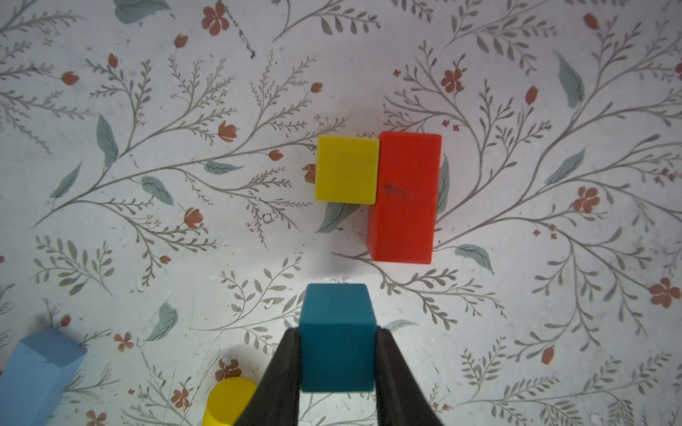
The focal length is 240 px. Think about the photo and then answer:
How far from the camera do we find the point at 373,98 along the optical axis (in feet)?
0.463

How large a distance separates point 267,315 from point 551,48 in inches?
8.93

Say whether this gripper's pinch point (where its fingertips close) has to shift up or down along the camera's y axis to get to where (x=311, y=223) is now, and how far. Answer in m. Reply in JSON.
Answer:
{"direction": "up", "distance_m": 0.041}

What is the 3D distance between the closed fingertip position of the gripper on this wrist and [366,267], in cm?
5.9

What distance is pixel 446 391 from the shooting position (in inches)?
6.04

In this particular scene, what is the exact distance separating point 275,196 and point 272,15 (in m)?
0.098

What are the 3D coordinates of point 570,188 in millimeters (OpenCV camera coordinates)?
(141, -11, 144)

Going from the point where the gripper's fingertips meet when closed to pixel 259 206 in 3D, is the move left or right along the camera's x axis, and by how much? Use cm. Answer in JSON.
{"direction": "left", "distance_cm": 4.7}

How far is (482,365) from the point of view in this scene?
0.499 ft

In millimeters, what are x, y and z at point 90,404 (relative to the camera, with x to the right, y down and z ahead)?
(-162, 121, 155)

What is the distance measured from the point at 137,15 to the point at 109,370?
0.677ft

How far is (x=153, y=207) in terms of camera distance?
0.146m

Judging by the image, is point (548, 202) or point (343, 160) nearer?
point (343, 160)

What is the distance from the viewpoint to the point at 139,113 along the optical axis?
0.466 feet

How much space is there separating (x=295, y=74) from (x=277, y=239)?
93mm

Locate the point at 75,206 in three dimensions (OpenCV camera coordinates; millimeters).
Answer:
(-162, 0, 146)

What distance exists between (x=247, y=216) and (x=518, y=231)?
16.7 centimetres

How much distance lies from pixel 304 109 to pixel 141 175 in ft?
0.348

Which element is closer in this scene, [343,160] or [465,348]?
[343,160]

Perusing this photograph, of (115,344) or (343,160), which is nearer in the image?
(343,160)

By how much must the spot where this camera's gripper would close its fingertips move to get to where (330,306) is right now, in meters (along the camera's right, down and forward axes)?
(-0.002, -0.012, 0.003)

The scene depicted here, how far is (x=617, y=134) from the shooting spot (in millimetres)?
142

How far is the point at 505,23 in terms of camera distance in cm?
13.8

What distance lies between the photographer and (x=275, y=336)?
0.496ft

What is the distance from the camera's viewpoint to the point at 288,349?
0.079m
